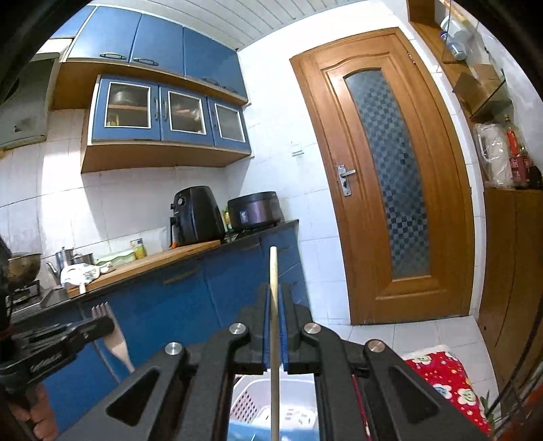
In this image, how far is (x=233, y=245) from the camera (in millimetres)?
879

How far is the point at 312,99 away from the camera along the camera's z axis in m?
1.101

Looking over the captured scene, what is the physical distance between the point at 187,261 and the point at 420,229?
3.847 ft

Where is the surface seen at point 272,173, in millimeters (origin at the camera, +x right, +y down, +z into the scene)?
(1, -427, 1394)

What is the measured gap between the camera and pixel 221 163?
1473 mm

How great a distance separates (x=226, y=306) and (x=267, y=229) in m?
0.450

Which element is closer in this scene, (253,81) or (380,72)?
(380,72)

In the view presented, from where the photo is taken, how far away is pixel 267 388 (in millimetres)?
261

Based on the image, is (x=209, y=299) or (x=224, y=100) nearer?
(x=209, y=299)

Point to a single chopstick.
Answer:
(274,271)

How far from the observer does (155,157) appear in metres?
0.957

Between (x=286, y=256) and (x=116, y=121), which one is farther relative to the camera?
(x=286, y=256)

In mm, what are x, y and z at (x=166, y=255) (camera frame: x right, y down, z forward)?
(-355, 68, 637)

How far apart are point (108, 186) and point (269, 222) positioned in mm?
946

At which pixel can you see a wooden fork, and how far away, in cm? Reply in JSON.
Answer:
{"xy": [115, 334], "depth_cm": 14.3}

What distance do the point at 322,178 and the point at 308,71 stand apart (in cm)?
77.0

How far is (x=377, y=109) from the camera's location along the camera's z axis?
931 mm

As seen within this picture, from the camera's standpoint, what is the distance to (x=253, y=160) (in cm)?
144.6

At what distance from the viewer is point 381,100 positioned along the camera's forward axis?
2.960ft
